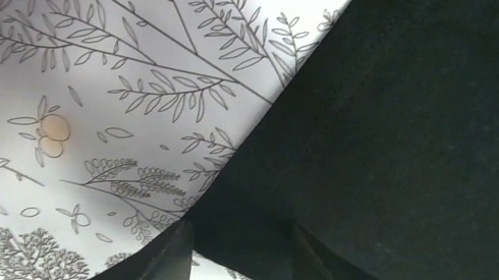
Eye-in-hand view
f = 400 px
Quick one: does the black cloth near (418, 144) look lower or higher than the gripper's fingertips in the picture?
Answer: higher
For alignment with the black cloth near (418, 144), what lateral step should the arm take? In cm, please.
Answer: 6.2cm to the right
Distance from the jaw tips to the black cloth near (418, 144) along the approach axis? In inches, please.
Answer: 0.6in
